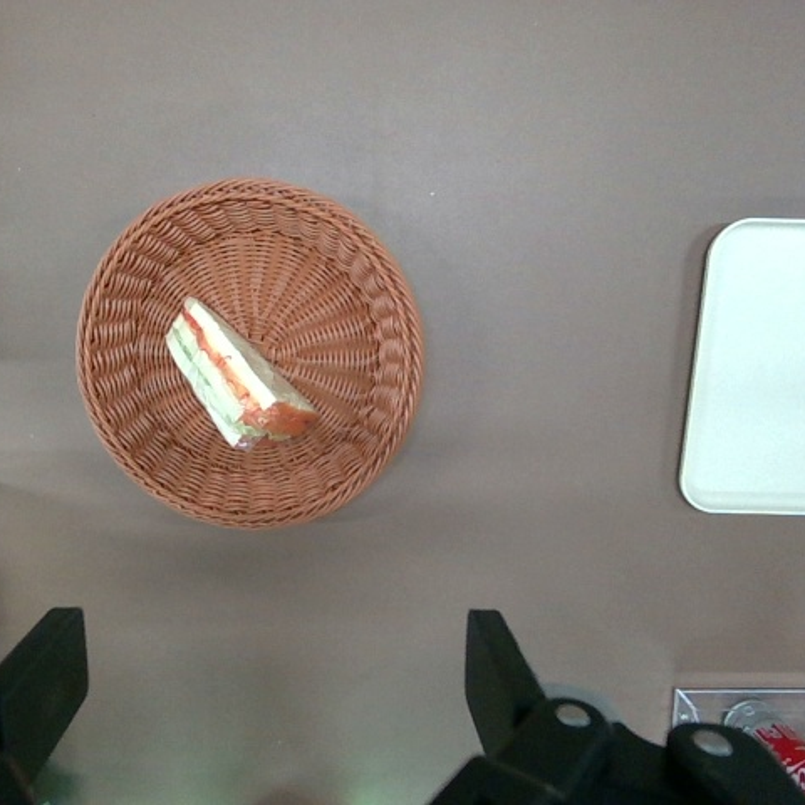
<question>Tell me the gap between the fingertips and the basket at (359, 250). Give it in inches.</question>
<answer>16.5</answer>
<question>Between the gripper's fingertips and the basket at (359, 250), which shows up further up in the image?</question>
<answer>the basket at (359, 250)</answer>
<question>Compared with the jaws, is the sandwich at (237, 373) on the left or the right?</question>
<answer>left</answer>
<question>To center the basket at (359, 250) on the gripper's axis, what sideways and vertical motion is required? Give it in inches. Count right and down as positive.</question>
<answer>(1.5, -4.7)</answer>
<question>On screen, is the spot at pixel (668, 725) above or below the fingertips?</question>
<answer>below</answer>
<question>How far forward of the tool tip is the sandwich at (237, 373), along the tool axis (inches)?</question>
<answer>13.6</answer>
